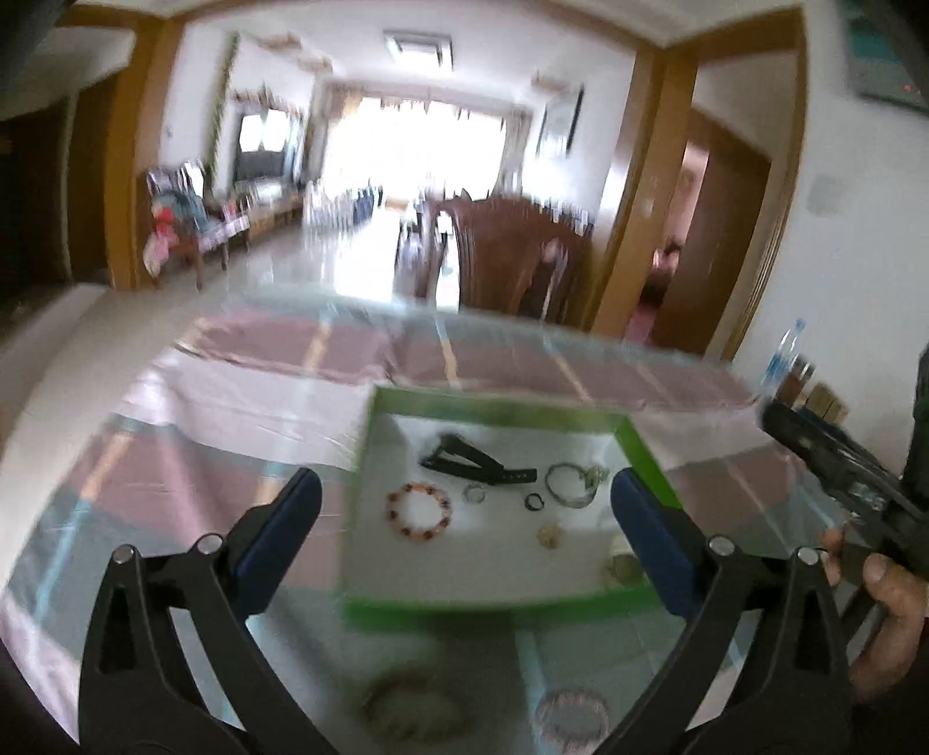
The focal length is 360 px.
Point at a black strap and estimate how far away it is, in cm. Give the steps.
Location: (474, 465)
Endpoints: (433, 449), (536, 478)
Size in pixels = sqrt((536 - 433)^2 + (478 - 449)^2) = 107 px
True size ≈ 10.7 cm
Depth = focal length * true size / size in pixels = 360 * 10.7 / 107 = 36.0 cm
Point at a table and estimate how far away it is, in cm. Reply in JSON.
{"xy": [175, 465], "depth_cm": 24.8}
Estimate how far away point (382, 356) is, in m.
0.501
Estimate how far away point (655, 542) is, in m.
0.076
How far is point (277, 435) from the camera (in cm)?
32.9
